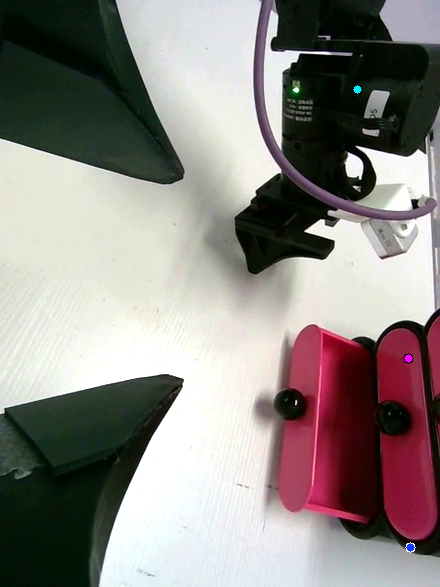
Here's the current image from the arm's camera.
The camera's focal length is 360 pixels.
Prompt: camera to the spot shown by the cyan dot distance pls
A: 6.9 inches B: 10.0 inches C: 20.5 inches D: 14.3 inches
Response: B: 10.0 inches

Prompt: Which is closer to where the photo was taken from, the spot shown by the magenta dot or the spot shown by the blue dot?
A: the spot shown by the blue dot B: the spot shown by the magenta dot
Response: A: the spot shown by the blue dot

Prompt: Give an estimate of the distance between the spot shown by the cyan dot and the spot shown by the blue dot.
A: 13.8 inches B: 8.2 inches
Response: A: 13.8 inches

